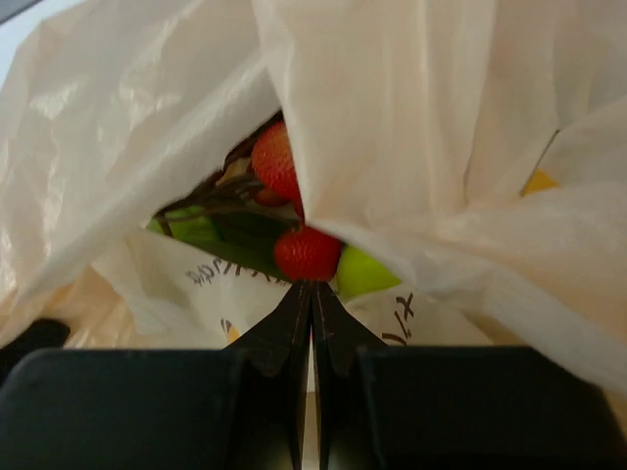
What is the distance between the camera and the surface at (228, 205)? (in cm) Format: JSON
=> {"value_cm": 19.3}
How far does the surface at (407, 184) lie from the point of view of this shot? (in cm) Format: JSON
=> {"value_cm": 13.4}
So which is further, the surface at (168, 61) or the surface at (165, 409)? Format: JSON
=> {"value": "surface at (168, 61)"}
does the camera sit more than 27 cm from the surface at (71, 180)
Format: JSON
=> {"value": false}
